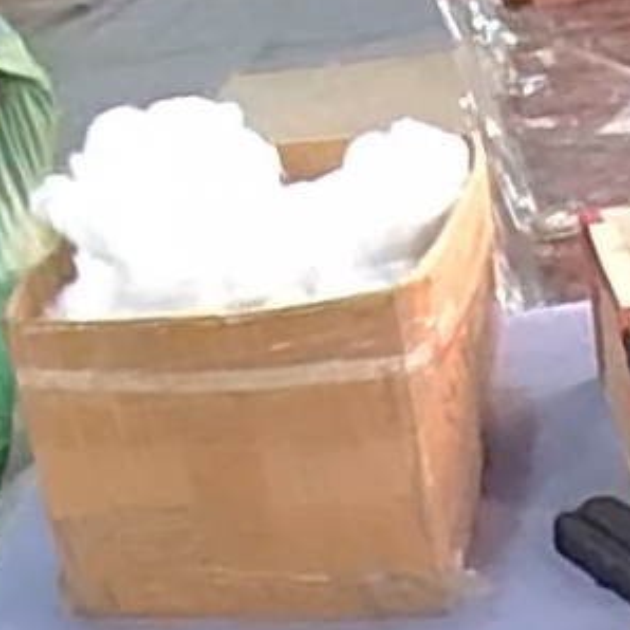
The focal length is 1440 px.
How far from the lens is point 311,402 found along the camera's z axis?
2.590 ft

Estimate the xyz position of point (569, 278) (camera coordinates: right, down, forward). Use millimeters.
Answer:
(363, -53, 2037)

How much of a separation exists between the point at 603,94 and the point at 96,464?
1223 millimetres

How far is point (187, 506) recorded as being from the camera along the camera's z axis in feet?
2.758

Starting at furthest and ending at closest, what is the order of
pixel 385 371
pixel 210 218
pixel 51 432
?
pixel 210 218, pixel 51 432, pixel 385 371

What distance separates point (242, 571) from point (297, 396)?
0.124 meters

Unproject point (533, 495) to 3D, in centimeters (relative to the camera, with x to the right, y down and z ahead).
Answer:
(13.8, 11.3, 91.8)

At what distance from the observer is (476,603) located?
0.808 meters

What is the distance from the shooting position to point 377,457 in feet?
2.620

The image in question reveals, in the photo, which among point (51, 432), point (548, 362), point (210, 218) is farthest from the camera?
point (548, 362)

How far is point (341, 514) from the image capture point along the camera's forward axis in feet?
2.680

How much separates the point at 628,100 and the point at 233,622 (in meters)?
1.231

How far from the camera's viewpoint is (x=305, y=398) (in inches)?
31.04

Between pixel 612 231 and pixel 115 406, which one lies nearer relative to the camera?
pixel 115 406

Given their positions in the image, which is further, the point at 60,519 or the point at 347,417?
the point at 60,519

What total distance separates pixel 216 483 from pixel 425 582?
0.426ft

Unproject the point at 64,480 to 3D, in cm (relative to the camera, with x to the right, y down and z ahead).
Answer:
(-14.6, 9.6, 86.0)

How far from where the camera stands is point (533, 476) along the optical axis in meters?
0.934

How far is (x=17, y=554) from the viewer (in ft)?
3.069

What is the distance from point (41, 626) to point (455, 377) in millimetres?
280

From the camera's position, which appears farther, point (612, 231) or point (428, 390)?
point (612, 231)

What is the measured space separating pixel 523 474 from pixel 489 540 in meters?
0.048

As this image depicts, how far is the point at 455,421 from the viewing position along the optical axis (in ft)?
2.733
